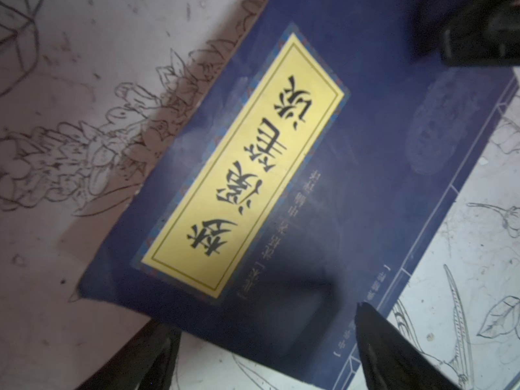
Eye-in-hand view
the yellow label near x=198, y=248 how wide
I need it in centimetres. 2.9 centimetres.
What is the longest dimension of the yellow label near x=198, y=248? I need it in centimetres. 9.1 centimetres.
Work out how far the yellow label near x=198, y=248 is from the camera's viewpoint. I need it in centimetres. 8.0 centimetres.
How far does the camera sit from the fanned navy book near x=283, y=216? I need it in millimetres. 88 millimetres.
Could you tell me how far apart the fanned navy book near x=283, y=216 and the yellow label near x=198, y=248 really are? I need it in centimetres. 3.4 centimetres.
